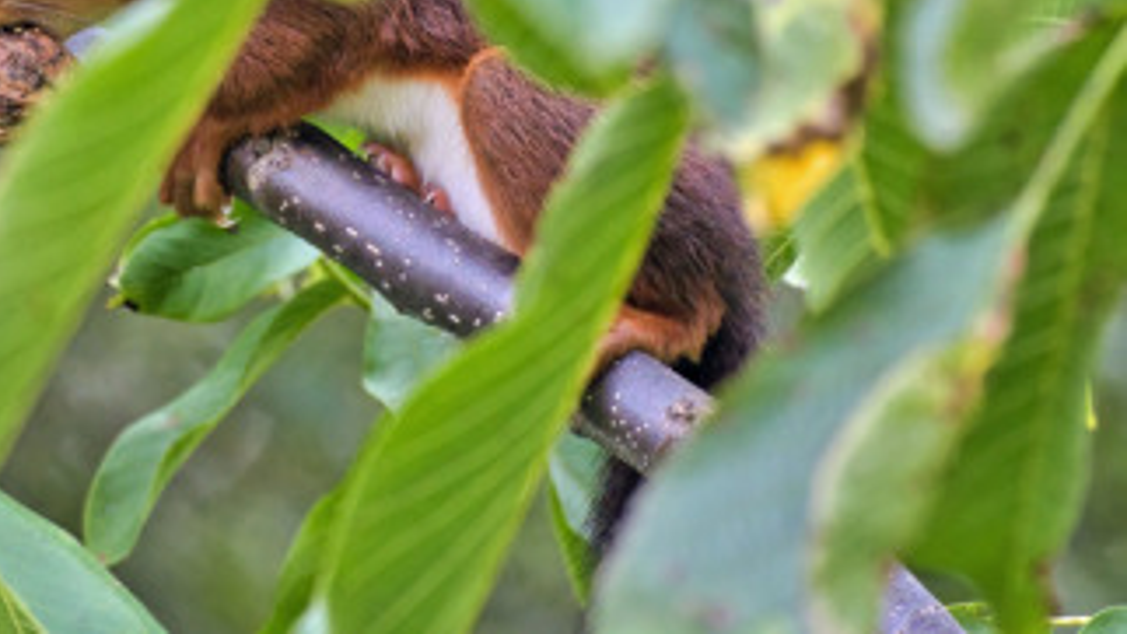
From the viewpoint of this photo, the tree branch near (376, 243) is 831 mm away.
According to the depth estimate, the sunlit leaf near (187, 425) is 935 mm from the camera.
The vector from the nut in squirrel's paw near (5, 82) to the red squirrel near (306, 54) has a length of 141 mm.
